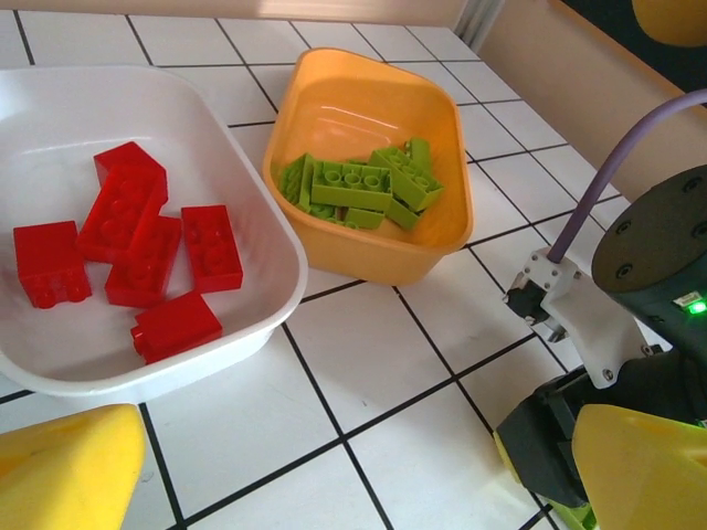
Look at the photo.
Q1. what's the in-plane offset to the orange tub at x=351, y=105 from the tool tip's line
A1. 0.1 in left / 0.8 in up.

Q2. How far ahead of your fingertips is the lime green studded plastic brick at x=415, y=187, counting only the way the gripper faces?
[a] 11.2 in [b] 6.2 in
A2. a

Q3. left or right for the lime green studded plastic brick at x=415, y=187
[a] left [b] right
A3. b

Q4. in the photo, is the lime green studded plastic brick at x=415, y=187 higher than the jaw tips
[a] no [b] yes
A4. b

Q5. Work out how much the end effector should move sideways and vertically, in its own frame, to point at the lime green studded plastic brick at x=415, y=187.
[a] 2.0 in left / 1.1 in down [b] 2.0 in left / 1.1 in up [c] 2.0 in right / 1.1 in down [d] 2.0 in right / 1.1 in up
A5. c

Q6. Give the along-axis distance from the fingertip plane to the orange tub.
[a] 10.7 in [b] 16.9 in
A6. b

